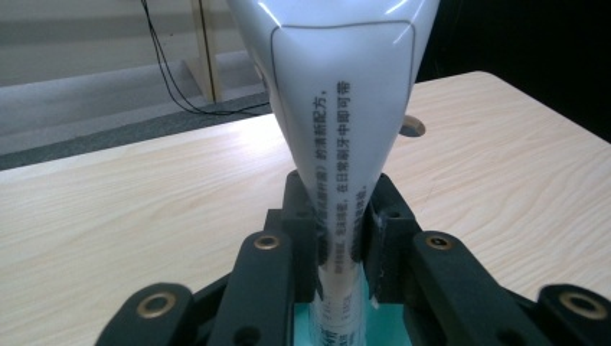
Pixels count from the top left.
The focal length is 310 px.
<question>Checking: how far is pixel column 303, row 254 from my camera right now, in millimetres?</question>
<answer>79</answer>
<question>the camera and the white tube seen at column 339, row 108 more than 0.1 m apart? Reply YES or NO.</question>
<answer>NO</answer>
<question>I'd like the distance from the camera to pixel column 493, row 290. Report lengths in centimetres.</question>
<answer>5.7</answer>
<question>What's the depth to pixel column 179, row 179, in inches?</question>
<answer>12.6</answer>
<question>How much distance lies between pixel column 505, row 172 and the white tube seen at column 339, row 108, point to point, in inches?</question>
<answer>15.0</answer>
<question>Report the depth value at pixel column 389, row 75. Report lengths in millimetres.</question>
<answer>63</answer>
